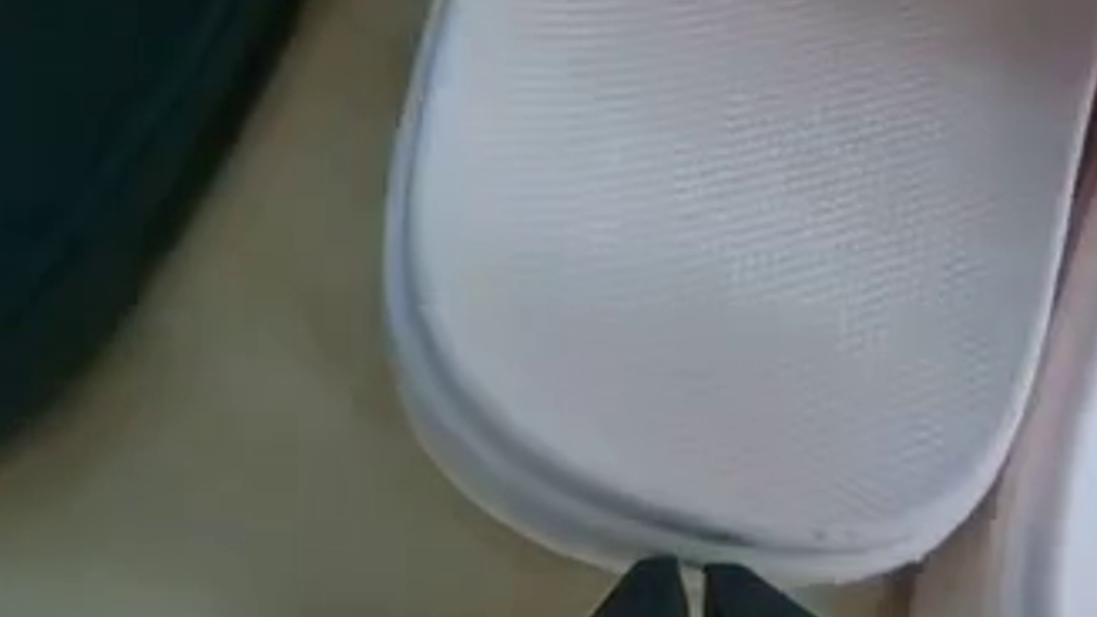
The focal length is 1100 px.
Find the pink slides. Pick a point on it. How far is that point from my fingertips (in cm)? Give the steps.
Where the fingertips would meet: pixel (722, 616), depth: about 10.9 cm
Pink slides: pixel (756, 196), depth: about 12.9 cm
Ahead = object depth - fingertip depth = 12.9 - 10.9 = 2.0 cm
Right of the fingertips: about 0.6 cm
Down from the fingertips: about -4.6 cm
Total distance = sqrt(ahead^2 + right^2 + down^2) = sqrt(2.0^2 + 0.6^2 + (-4.6)^2) = 5.1 cm
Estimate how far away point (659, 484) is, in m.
0.120
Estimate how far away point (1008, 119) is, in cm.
13.7
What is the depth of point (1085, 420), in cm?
13.5
